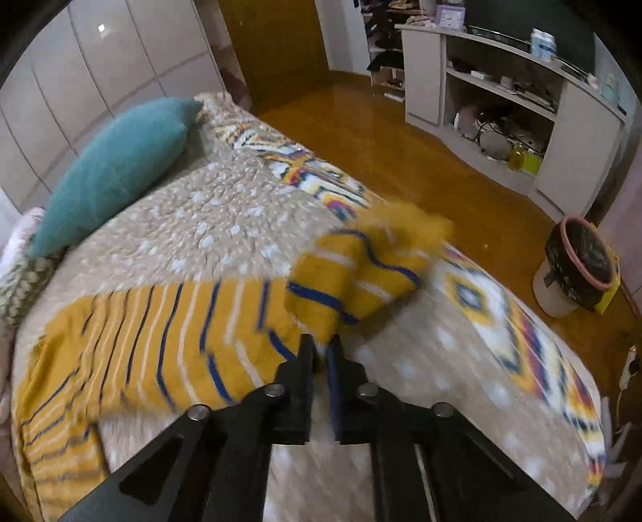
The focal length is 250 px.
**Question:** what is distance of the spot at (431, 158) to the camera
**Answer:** Close to 1079 mm.

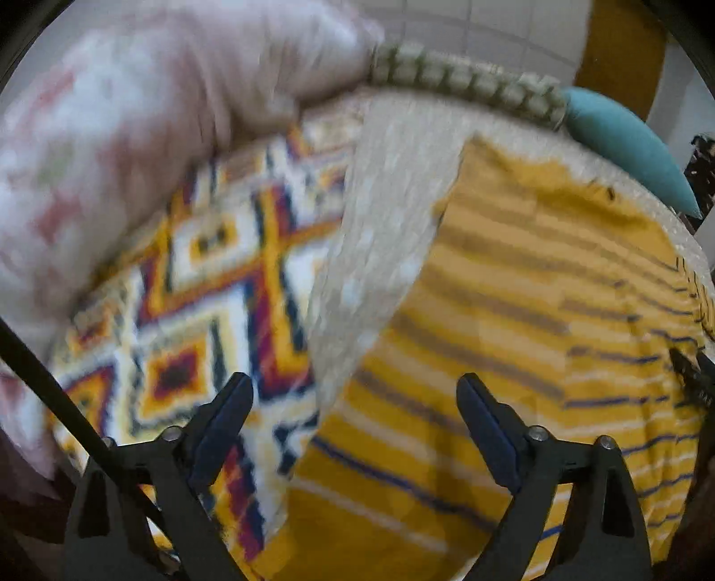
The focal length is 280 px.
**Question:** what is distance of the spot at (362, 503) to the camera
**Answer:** Close to 116 mm.

